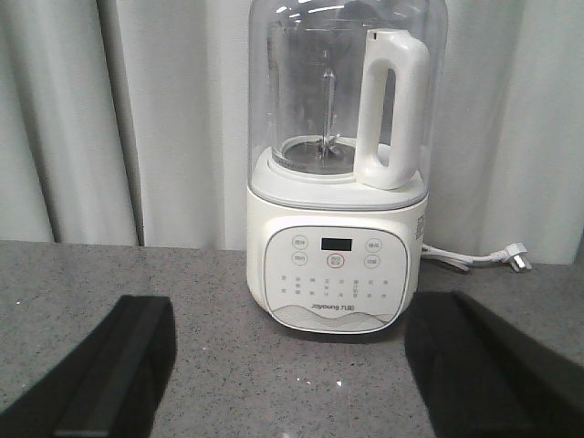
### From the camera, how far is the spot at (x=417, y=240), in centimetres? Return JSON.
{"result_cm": 47.3}

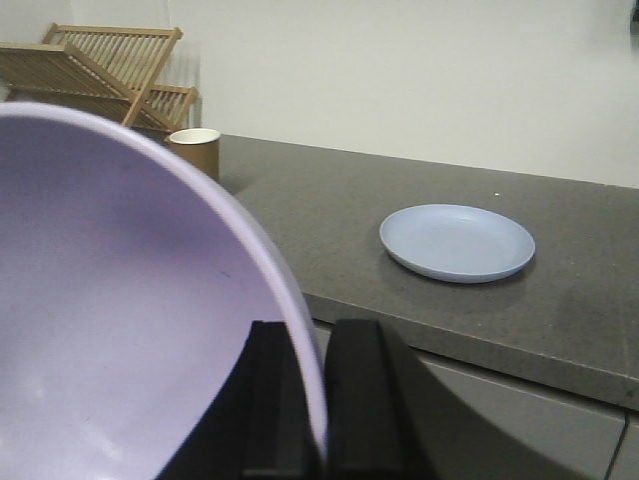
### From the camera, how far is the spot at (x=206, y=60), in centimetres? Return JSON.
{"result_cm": 130.7}

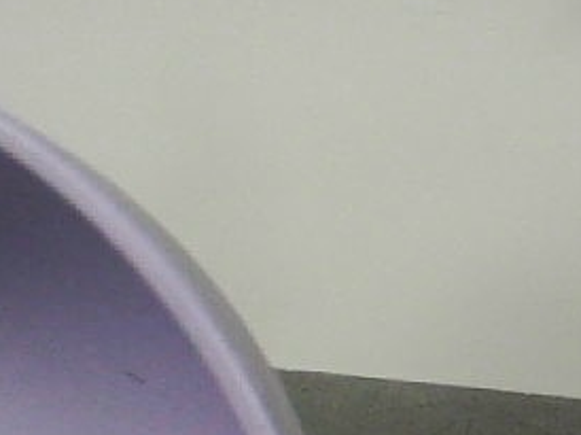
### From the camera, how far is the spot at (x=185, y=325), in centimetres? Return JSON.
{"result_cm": 9.4}

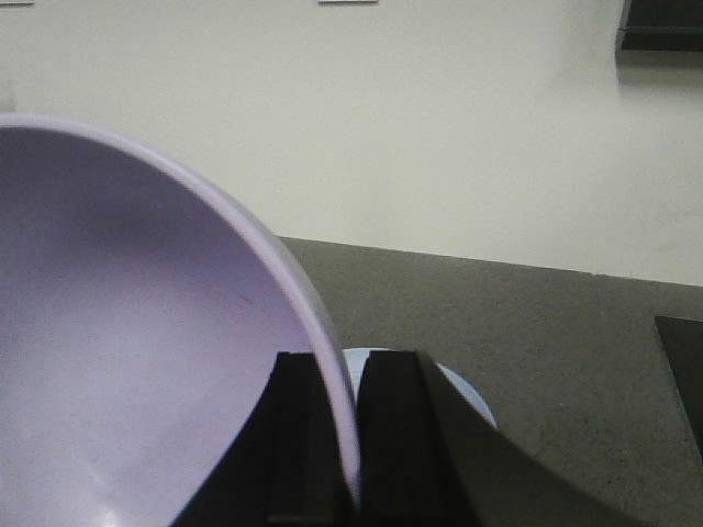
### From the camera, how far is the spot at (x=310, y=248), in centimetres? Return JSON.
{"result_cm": 86.3}

